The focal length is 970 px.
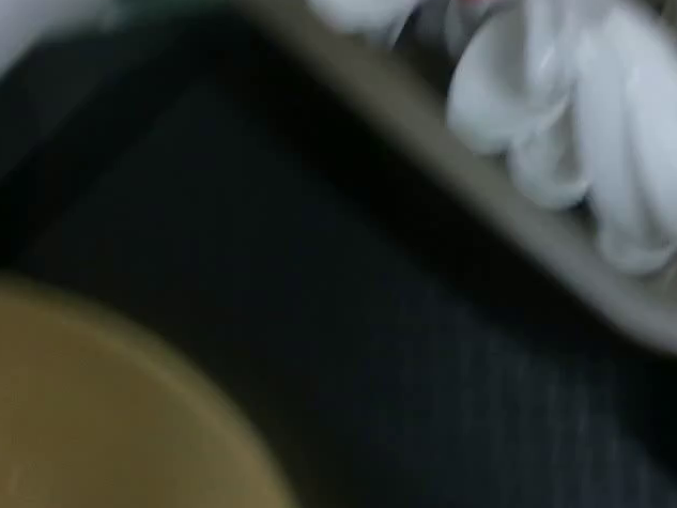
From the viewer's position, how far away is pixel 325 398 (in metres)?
0.340

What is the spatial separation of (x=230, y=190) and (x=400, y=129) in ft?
0.334

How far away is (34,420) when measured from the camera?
1.075 ft

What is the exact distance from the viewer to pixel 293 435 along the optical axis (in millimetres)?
339

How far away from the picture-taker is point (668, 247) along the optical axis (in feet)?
0.935

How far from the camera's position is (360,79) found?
26.8 centimetres

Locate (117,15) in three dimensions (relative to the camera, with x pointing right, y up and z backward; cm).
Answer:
(-7.6, 8.3, -36.0)

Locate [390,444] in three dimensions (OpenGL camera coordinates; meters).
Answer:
(0.018, -0.067, -0.336)

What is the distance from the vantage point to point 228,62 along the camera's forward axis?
0.351 m

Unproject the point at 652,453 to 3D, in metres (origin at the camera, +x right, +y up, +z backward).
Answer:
(0.110, -0.070, -0.328)

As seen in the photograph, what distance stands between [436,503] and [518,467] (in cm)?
3.1

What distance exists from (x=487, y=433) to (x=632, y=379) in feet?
0.182

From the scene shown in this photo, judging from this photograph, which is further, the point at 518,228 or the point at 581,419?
the point at 581,419

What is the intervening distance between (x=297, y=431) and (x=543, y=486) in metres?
0.088

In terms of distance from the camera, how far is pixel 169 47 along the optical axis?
342 mm

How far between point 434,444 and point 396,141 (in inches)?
4.24

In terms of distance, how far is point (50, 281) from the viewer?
35.1 cm

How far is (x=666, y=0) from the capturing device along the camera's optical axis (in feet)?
0.934

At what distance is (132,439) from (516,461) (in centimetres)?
12.9

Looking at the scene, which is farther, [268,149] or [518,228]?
[268,149]
